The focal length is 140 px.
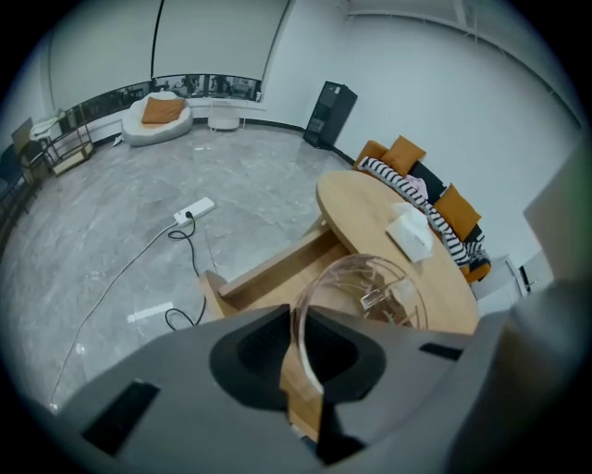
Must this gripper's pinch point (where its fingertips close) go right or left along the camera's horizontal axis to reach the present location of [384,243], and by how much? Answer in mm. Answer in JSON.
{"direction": "right", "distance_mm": 177}

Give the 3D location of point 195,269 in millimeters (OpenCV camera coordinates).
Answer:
(-415, 135, 511)

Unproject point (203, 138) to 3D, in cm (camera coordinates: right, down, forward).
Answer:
(-104.7, -114.4, 123.5)

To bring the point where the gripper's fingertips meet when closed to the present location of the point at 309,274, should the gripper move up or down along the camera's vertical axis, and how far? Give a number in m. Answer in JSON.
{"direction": "down", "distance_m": 0.028}

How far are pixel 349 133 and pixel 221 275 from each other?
2.568m

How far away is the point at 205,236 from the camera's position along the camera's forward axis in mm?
616

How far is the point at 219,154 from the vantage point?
1.103 metres

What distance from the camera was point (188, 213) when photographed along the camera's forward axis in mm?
611

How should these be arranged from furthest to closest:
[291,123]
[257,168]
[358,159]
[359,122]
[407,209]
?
[291,123] → [359,122] → [358,159] → [257,168] → [407,209]

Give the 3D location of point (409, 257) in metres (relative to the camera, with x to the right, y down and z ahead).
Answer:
(0.248, 0.043, 0.250)

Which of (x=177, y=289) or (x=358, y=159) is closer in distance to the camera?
(x=177, y=289)

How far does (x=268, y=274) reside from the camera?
291 mm

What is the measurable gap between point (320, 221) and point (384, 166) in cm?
142.4

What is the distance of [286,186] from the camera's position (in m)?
1.065

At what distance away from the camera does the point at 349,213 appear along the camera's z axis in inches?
10.96

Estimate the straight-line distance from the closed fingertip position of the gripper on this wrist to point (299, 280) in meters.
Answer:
0.189

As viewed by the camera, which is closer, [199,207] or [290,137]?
[199,207]

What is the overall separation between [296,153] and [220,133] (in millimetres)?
1019

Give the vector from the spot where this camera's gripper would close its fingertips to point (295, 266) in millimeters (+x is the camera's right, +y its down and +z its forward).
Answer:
(-5, 10, 197)

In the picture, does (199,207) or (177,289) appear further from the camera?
(199,207)

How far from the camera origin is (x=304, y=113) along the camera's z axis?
221.1cm

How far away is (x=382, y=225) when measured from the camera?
0.298 meters

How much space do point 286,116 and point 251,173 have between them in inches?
81.82

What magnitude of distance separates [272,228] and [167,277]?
1.834ft

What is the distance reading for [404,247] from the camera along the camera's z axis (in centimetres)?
25.3

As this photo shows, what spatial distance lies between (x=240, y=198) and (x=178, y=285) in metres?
0.599

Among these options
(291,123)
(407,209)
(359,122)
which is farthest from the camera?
(291,123)
